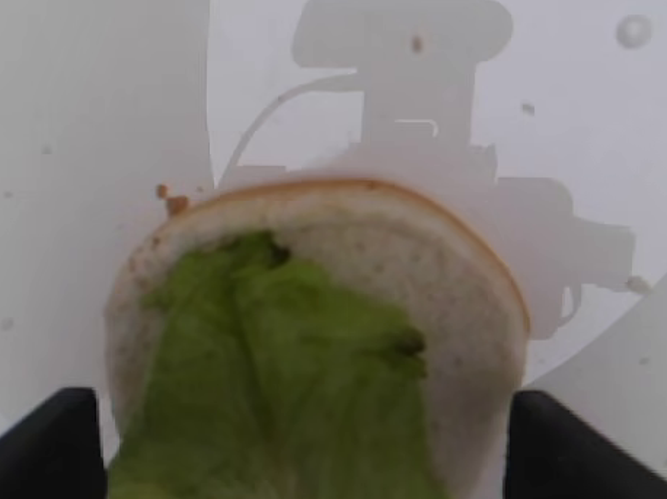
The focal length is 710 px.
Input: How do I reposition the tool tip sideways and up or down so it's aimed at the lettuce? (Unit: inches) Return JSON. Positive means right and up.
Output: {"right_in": -0.2, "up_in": -0.6}
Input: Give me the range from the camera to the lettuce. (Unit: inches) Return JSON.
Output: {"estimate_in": 5.5}
